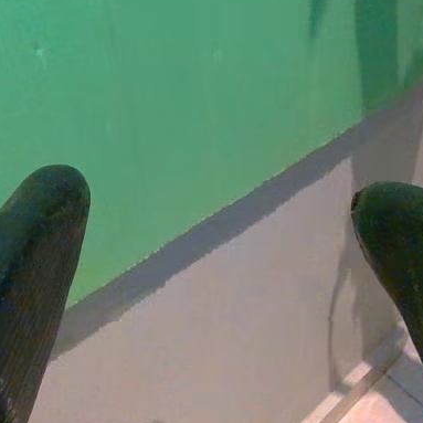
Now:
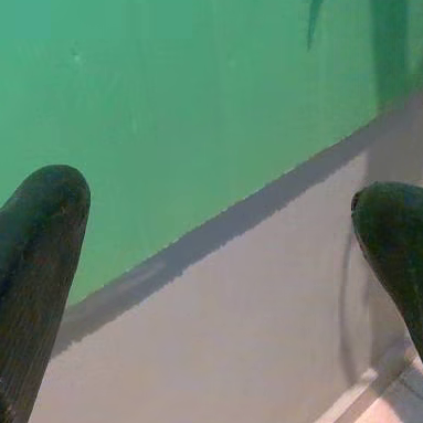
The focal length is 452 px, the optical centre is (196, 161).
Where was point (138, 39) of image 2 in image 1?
[112, 32]
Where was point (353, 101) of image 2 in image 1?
[348, 98]
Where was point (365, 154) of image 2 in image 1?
[356, 153]
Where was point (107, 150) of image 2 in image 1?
[78, 157]
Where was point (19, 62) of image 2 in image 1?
out of view
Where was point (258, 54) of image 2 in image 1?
[248, 49]
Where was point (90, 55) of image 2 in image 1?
[55, 51]
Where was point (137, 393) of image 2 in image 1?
[118, 409]
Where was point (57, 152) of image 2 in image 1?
[20, 161]
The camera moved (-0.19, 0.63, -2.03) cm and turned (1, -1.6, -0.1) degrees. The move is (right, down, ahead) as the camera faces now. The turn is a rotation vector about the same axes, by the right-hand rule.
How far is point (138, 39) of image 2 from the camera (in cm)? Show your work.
Match in image 1: (112, 32)
Lens distortion: small
Without the rotation = (112, 32) rotated by (-1, 1.6, 0.1) degrees = (126, 41)
Parallax in x = 126 - 138 = -12 px
Pixels from centre = 126 - 196 = -70 px
Depth = (focal length × move right - pixels from centre × move ahead) / parallax = (452 × (-0.19) - (-70) × (-2.03)) / (-12) = (-85.88 - 142.1) / (-12) = -227.98 / (-12) = 19.0 cm
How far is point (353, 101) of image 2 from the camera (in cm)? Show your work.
Match in image 1: (348, 98)
Lens distortion: small
Without the rotation = (348, 98) rotated by (-1, 1.6, 0.1) degrees = (362, 106)
Parallax in x = 362 - 353 = 9 px, too small to triangulate
Depth ≈ 31.0 cm
